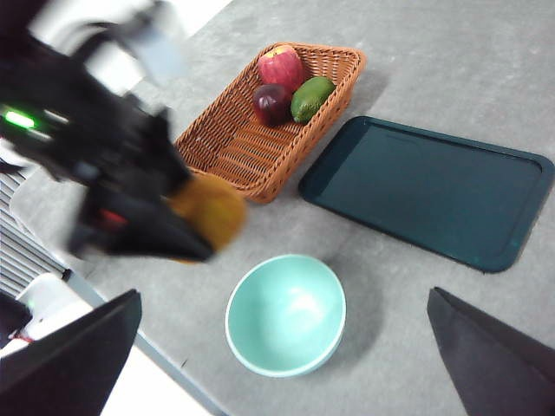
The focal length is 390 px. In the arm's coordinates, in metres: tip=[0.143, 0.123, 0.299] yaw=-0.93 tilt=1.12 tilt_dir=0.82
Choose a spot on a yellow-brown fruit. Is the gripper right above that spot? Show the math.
Yellow-brown fruit: at (208, 212)
Going straight down, the gripper lands: below the image
Offset right in the image ≈ -0.088 m
Offset up in the image ≈ 0.126 m
Image right, in the arm's axes = (cos(yaw), sin(yaw)) = (cos(-0.93), sin(-0.93)) = (0.598, -0.802)
Image up, in the arm's axes = (-sin(yaw), cos(yaw)) = (0.802, 0.598)
Move = offset right * image right + offset up * image up = -0.088 * (0.598, -0.802) + 0.126 * (0.802, 0.598) = (0.048, 0.146) m
Goal = tip + move = (0.143, 0.123) + (0.048, 0.146) = (0.191, 0.269) m
Length of the move = sqrt(0.048^2 + 0.146^2) = 0.154 m
Lined up (within 0.02 m)? 0.154 >= 0.02, so no
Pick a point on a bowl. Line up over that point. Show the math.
Bowl: at (286, 314)
Going straight down, the gripper lands: below the image
Offset right in the image ≈ -0.091 m
Offset up in the image ≈ 0.132 m
Image right, in the arm's axes = (cos(yaw), sin(yaw)) = (cos(-0.93), sin(-0.93)) = (0.598, -0.802)
Image up, in the arm's axes = (-sin(yaw), cos(yaw)) = (0.802, 0.598)
Move = offset right * image right + offset up * image up = -0.091 * (0.598, -0.802) + 0.132 * (0.802, 0.598) = (0.051, 0.152) m
Goal = tip + move = (0.143, 0.123) + (0.051, 0.152) = (0.194, 0.275) m
Length of the move = sqrt(0.051^2 + 0.152^2) = 0.160 m
Lined up before moving (within 0.02 m)? 0.160 >= 0.02, so no
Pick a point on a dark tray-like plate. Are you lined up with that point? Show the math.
Dark tray-like plate: at (429, 189)
Going straight down, the gripper lands: below the image
Offset right in the image ≈ 0.087 m
Offset up in the image ≈ 0.263 m
Image right, in the arm's axes = (cos(yaw), sin(yaw)) = (cos(-0.93), sin(-0.93)) = (0.598, -0.802)
Image up, in the arm's axes = (-sin(yaw), cos(yaw)) = (0.802, 0.598)
Move = offset right * image right + offset up * image up = 0.087 * (0.598, -0.802) + 0.263 * (0.802, 0.598) = (0.263, 0.087) m
Goal = tip + move = (0.143, 0.123) + (0.263, 0.087) = (0.406, 0.210) m
Length of the move = sqrt(0.263^2 + 0.087^2) = 0.277 m
Lined up (within 0.02 m)? 0.277 >= 0.02, so no
